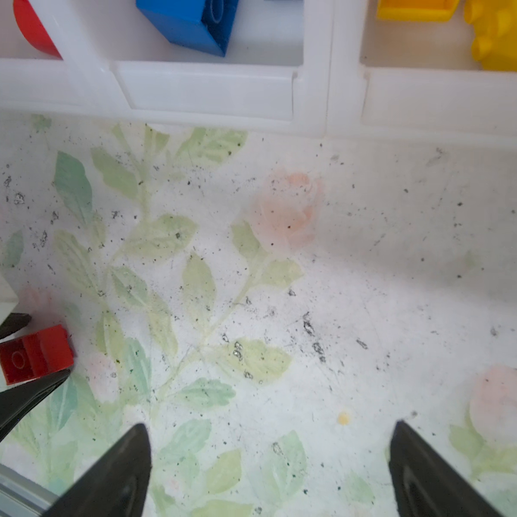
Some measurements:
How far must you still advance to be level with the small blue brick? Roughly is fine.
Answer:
118 mm
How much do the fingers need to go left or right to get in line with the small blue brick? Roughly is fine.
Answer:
left 41 mm
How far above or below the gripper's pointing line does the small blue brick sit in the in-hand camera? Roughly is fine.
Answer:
up 126 mm
